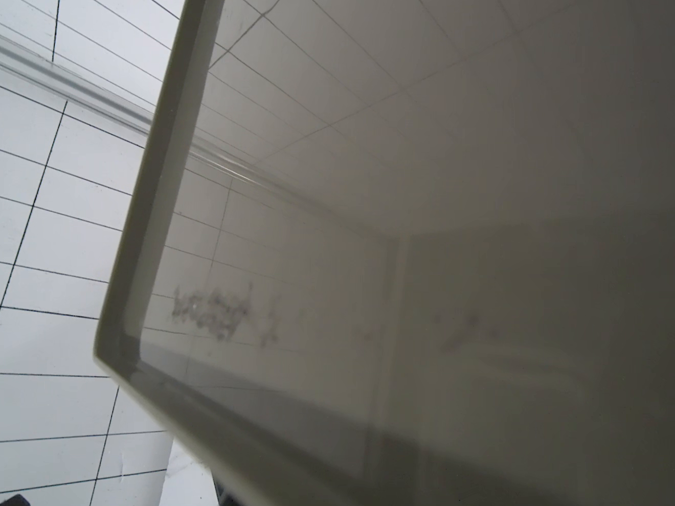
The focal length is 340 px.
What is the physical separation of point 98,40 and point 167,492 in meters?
0.610

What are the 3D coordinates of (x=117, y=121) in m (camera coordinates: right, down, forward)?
(-0.357, -0.199, 0.558)

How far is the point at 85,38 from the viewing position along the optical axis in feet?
1.416

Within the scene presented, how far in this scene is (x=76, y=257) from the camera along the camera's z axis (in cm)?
51.8

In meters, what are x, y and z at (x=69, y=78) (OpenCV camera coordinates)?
(-0.387, -0.235, 0.495)

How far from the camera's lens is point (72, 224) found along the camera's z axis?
1.699 feet

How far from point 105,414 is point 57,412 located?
0.196 feet

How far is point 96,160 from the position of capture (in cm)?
54.3

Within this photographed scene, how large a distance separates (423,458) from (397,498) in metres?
0.010

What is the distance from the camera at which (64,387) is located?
497mm

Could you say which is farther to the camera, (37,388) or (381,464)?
(37,388)

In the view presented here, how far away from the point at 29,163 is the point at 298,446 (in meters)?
0.614

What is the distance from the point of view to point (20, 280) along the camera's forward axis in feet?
1.560

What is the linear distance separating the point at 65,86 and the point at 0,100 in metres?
0.082

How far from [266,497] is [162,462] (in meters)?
0.638

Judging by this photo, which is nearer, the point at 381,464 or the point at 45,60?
the point at 381,464

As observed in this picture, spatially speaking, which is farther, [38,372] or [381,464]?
[38,372]

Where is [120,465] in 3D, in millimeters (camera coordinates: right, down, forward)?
(-339, 311, 534)

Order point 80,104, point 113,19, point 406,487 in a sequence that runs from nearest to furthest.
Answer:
point 406,487 < point 113,19 < point 80,104

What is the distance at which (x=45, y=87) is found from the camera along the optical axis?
498mm

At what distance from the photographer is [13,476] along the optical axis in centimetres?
45.7

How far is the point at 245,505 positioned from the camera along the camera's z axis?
2.67 inches

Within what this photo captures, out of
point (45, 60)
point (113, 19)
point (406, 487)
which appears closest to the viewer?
point (406, 487)
